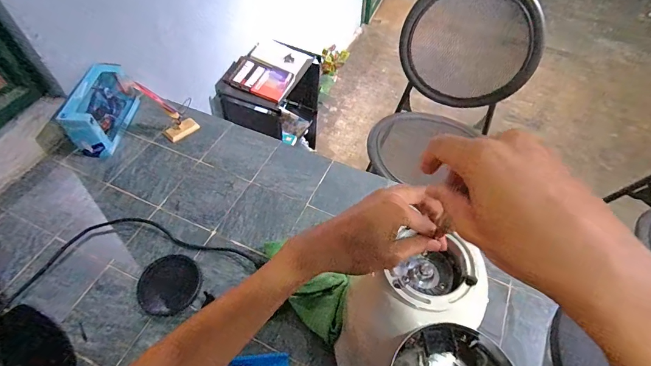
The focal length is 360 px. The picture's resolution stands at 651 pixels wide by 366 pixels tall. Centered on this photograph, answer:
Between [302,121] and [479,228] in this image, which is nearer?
[479,228]

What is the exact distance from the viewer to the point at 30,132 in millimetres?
894

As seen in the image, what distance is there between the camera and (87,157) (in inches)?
35.82

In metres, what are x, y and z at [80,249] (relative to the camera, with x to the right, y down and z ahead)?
(-0.517, 0.141, 0.769)

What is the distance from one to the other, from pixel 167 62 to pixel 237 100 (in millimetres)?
286

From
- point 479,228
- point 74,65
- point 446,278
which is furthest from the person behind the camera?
point 74,65

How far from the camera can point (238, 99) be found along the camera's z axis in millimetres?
1480

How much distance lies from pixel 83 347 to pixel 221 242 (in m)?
0.30

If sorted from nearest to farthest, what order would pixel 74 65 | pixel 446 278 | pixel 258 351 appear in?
pixel 446 278 < pixel 258 351 < pixel 74 65

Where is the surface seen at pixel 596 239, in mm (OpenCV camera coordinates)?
(143, 30, 193)

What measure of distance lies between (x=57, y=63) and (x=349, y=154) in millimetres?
1600

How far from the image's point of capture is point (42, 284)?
28.45 inches

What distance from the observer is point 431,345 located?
1.202ft

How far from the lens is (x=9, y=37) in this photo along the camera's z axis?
842mm

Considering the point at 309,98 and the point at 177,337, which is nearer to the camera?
the point at 177,337

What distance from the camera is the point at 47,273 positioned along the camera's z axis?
2.413 feet

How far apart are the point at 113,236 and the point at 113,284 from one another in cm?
10.8

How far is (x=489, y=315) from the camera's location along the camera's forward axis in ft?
2.29

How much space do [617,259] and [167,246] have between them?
77.7 cm

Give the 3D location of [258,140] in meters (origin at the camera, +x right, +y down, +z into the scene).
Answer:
(-0.175, -0.111, 0.958)

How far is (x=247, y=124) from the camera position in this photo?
1483 mm

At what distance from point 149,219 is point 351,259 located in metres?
0.64

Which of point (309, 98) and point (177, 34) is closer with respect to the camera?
point (177, 34)
